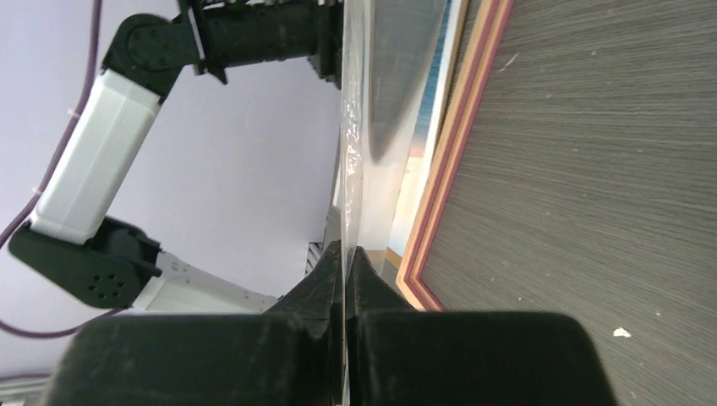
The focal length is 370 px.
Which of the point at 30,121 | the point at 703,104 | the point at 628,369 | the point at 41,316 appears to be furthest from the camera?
the point at 41,316

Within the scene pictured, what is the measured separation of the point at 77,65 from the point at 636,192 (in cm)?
79.3

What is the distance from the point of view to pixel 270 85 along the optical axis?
2.432 feet

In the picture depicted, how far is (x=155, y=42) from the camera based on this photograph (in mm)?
326

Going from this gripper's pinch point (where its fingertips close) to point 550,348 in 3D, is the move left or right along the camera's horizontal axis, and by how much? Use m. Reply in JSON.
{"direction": "right", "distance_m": 0.020}

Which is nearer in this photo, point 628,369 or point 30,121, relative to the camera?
point 628,369

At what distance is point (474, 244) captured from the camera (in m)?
0.370

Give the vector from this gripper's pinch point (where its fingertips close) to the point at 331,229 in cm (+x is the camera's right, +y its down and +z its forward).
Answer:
(-4.4, 2.8, 62.7)

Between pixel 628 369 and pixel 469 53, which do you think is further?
pixel 469 53

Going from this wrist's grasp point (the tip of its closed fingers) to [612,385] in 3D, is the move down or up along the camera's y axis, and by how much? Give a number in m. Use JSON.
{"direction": "down", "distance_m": 0.101}

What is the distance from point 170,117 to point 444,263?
22.88 inches

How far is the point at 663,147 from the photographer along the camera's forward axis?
8.73 inches

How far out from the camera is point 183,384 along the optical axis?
30mm

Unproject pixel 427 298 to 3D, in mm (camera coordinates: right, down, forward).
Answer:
(87, 107, 431)

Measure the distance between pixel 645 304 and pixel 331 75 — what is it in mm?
341

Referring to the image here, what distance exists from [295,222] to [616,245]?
2.259 feet

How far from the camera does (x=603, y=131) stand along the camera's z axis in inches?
10.07

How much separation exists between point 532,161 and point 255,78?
585mm

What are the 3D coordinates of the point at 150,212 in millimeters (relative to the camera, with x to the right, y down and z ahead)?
(-411, 10, 733)

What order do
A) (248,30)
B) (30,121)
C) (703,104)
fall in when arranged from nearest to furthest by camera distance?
(703,104) → (248,30) → (30,121)

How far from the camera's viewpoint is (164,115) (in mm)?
689

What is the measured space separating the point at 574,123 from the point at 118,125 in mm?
402

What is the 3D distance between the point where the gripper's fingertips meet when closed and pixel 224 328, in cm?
11.7

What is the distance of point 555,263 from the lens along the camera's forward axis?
0.285 metres

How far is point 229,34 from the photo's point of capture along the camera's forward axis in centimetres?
35.1

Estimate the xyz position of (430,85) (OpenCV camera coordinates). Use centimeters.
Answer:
(9.4, -15.0, 44.9)

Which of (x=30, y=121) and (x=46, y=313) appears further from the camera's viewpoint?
(x=46, y=313)
